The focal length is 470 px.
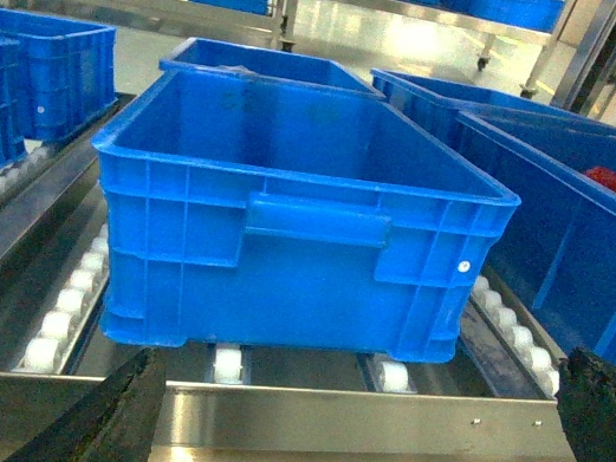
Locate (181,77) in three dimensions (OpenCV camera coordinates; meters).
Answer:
(-0.185, -0.224, 0.697)

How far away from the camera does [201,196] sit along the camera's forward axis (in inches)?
13.00

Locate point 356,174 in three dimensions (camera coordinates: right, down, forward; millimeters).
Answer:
(80, -93, 788)

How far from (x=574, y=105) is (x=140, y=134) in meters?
1.065

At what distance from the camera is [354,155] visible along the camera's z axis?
0.785m

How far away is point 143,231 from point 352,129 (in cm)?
49.9

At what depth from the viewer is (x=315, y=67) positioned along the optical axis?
1.075m

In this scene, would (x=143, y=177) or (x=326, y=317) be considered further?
(x=326, y=317)

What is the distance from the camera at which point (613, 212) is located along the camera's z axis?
1.499 feet

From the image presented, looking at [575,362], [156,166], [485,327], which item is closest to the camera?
[575,362]

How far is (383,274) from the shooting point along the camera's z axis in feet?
1.247

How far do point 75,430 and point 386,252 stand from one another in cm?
31.1

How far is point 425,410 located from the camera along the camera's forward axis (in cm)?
37.0

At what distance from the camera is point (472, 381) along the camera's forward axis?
0.442m

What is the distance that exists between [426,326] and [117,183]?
0.909 feet

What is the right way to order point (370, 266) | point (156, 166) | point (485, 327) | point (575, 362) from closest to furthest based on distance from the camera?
point (575, 362) → point (156, 166) → point (370, 266) → point (485, 327)

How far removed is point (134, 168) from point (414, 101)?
72.4cm

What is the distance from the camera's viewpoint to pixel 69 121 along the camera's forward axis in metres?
0.836

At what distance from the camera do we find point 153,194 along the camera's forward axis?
1.063 ft

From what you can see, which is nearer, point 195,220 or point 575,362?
point 575,362

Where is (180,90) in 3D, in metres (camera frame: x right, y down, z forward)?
(-0.189, -0.208, 0.705)

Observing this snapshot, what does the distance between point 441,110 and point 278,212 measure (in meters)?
0.620
